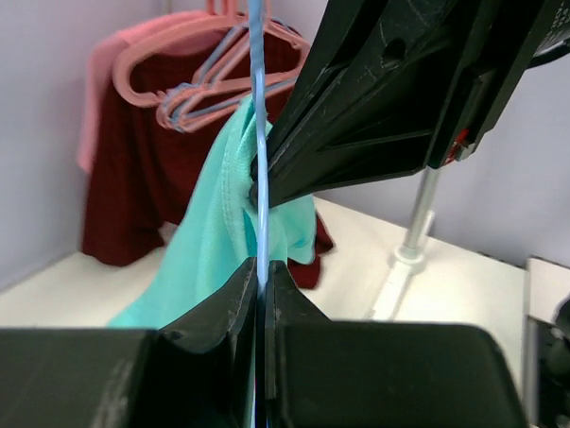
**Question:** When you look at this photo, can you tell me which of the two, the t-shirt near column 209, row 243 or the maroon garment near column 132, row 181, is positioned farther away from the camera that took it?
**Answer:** The maroon garment

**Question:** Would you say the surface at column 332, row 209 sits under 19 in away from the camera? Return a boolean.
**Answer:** False

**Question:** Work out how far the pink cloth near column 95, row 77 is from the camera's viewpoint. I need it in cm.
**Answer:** Approx. 50.5 cm

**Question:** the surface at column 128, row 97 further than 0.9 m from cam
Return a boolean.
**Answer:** False

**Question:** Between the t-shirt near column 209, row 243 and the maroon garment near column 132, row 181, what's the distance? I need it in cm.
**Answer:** Approx. 43.8 cm

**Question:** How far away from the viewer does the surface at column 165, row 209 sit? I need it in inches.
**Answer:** Approx. 24.3 in

